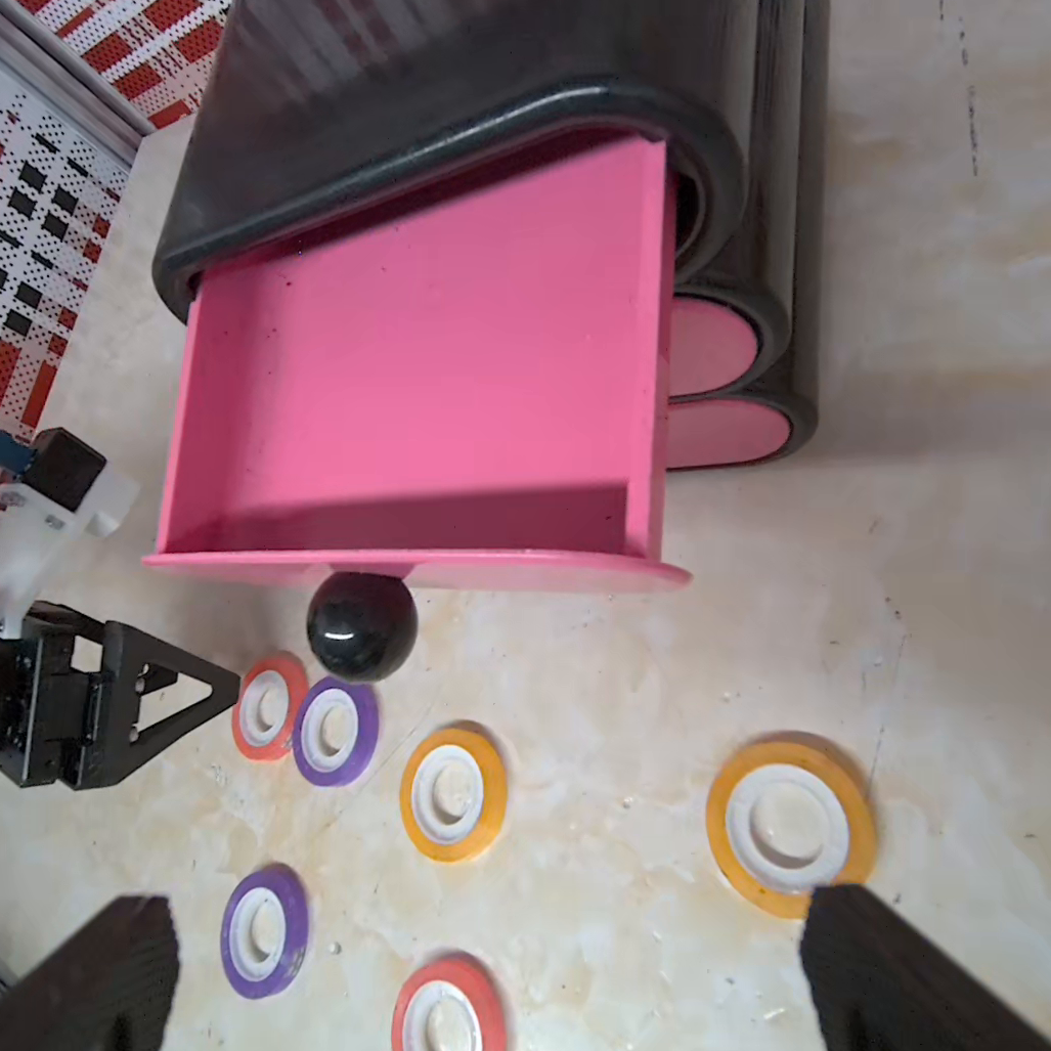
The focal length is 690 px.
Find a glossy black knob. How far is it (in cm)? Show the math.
Position in the image: (361, 629)
Opposite edges: (307, 627), (417, 627)
Apparent size = 417 - 307 = 110 px
Physical size: about 3.0 cm
Depth = focal length * physical size / apparent size = 690 * 3.0 / 110 = 18.8 cm
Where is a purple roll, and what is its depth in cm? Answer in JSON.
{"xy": [259, 966], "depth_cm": 35.3}
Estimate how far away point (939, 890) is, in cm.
22.2
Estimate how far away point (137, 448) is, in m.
0.583
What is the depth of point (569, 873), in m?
0.287
